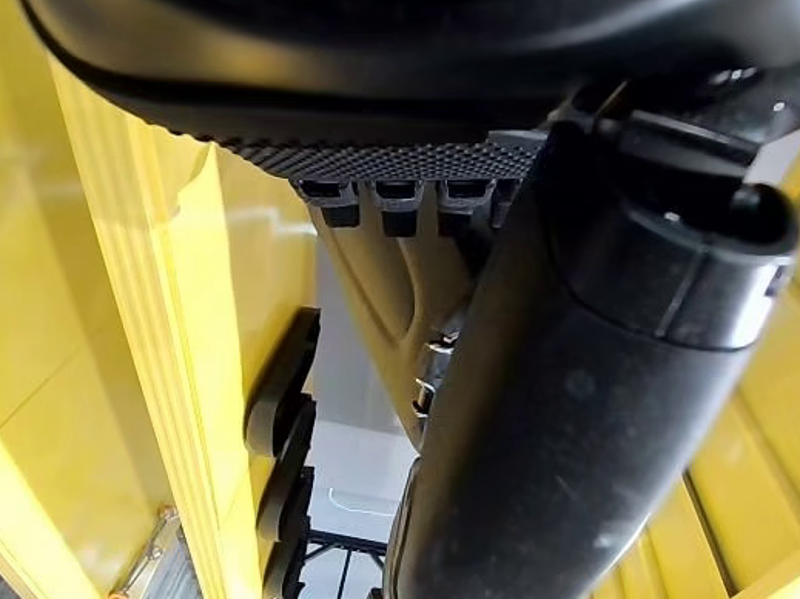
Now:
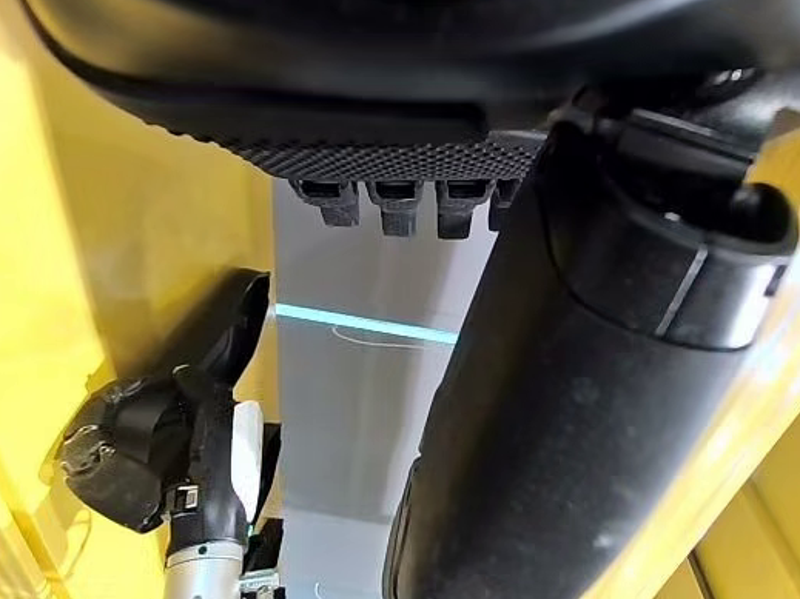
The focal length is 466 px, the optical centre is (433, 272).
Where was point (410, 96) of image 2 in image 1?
on the gripper
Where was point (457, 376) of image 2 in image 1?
on the gripper
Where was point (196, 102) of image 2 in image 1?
on the gripper
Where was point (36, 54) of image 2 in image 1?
out of view
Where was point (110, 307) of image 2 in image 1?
hidden
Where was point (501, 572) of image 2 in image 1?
on the gripper
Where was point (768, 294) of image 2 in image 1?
on the gripper
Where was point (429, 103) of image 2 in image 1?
on the gripper
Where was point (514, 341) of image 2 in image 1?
on the gripper
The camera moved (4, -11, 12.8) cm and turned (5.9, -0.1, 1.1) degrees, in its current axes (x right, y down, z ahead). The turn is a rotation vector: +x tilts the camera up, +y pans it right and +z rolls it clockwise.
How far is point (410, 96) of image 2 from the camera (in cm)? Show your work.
Match in image 1: it moves with the camera, so can't triangulate
Estimated depth ≈ 6.1 cm
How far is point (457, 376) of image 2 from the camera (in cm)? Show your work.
Match in image 1: it moves with the camera, so can't triangulate
Estimated depth ≈ 8.4 cm
